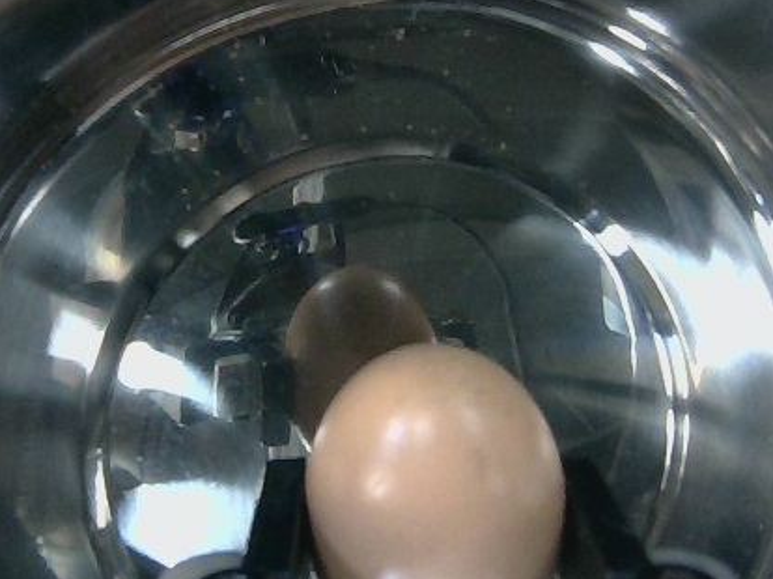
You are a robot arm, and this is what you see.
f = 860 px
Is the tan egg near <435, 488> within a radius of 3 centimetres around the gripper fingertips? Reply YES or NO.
NO
